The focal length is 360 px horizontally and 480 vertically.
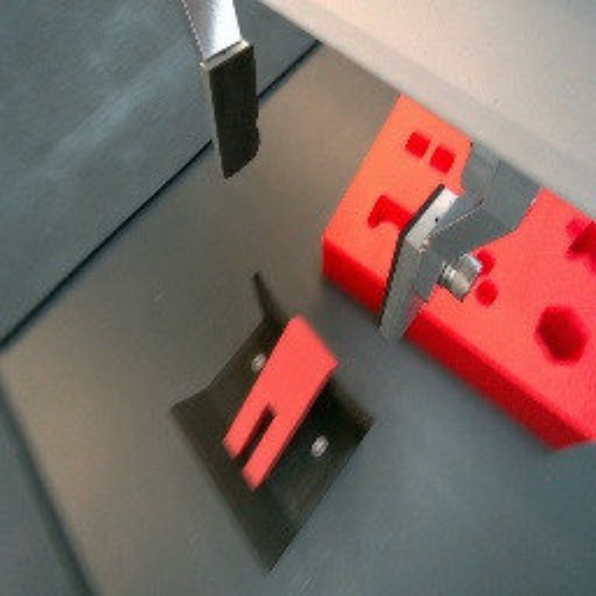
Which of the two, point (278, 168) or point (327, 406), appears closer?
point (327, 406)

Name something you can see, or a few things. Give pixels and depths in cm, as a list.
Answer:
- fixture (301, 490): 29.4 cm
- board (511, 322): 28.0 cm

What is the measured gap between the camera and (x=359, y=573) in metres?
0.279

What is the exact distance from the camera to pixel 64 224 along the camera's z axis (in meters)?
0.360

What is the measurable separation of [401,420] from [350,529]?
80mm

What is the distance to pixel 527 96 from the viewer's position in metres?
0.058

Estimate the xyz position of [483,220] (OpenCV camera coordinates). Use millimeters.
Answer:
(47, -14, 88)

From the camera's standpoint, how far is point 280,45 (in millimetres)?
429

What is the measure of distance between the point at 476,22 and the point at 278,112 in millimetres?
387

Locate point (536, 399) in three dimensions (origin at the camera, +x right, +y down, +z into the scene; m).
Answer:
(0.181, 0.056, 0.266)

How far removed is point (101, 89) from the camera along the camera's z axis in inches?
14.12

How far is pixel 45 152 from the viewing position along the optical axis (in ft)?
1.137

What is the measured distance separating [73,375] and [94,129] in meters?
0.184

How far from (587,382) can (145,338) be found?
368 millimetres

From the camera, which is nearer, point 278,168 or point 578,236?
point 578,236

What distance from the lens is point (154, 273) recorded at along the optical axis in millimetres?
370

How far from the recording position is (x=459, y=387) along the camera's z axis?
0.316 meters

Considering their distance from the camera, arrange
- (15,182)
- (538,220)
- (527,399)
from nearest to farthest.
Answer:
(527,399) → (538,220) → (15,182)
